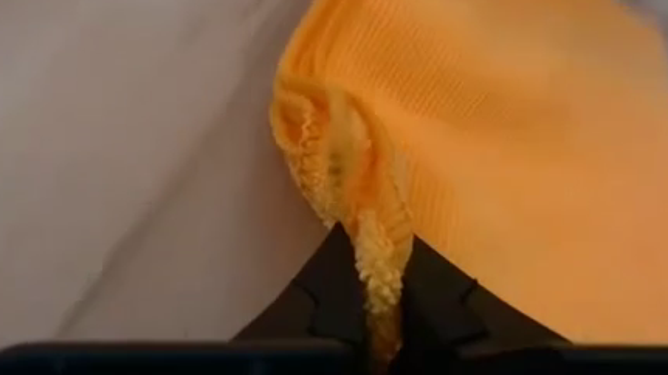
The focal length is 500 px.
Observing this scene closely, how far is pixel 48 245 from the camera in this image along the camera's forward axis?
0.109 metres

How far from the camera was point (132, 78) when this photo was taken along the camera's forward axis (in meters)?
0.135

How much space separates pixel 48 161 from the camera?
0.117 m

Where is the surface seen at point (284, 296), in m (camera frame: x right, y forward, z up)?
(-0.007, 0.070, -0.015)

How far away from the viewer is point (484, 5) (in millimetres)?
184

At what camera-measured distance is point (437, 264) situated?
0.273 feet

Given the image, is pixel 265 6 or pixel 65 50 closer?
pixel 65 50

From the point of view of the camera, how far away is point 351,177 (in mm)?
108

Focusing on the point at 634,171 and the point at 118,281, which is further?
the point at 634,171

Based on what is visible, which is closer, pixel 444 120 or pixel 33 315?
pixel 33 315

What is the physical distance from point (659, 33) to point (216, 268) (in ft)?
0.793

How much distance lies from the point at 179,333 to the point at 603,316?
0.120 metres

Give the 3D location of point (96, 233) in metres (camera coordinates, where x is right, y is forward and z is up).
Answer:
(-0.054, 0.114, -0.010)

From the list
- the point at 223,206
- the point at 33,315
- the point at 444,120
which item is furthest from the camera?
the point at 444,120

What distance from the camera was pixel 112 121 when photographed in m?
0.127

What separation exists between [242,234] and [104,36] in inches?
2.72

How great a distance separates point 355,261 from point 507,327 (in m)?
0.028

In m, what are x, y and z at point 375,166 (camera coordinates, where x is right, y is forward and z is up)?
(0.009, 0.111, 0.005)

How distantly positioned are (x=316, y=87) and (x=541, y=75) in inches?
3.94

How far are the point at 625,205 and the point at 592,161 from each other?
0.059ft

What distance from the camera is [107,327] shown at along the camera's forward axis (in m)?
0.106

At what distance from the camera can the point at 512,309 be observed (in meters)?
0.069

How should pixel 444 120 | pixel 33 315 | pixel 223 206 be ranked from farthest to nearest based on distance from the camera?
pixel 444 120, pixel 223 206, pixel 33 315
